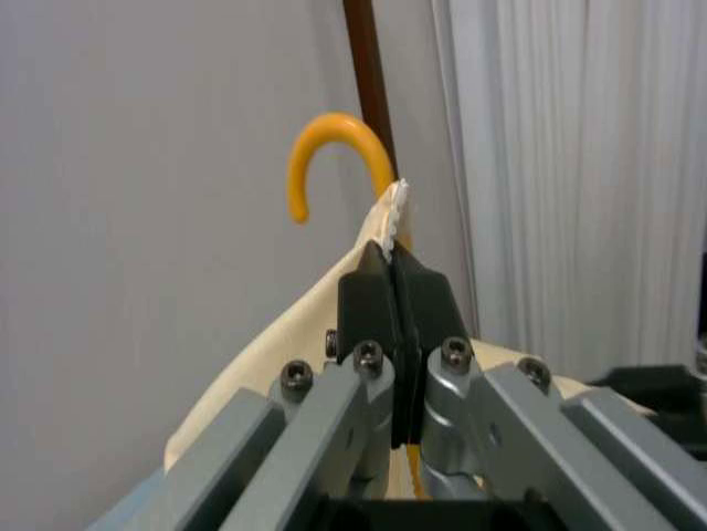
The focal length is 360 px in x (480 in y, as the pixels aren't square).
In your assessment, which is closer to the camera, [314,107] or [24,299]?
[24,299]

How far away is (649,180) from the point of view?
729 millimetres

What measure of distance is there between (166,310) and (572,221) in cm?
86.9

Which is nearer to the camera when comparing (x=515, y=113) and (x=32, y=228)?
(x=32, y=228)

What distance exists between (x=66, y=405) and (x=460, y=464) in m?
0.551

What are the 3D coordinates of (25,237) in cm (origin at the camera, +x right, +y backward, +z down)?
(-38.7, -42.4, -2.7)

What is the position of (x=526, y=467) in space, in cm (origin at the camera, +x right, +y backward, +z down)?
(3.5, -7.0, 3.0)

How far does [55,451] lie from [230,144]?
0.398 m

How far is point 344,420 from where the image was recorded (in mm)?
75

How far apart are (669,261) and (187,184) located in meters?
0.956

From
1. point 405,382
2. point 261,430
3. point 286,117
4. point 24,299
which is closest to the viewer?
point 261,430

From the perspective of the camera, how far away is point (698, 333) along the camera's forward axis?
78.1 cm

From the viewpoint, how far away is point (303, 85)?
65.5 cm

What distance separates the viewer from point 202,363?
0.583 m

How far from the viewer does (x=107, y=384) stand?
0.493 metres

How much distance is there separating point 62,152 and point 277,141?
1.010ft

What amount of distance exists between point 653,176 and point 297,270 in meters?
0.749

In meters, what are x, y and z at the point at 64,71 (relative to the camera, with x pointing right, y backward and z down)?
(-0.346, -0.429, -0.179)

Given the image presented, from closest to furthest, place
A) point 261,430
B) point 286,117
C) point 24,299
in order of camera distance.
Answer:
1. point 261,430
2. point 24,299
3. point 286,117

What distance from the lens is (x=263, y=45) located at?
1.959 ft

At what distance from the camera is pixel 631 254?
0.785 meters

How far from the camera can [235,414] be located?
0.075 meters
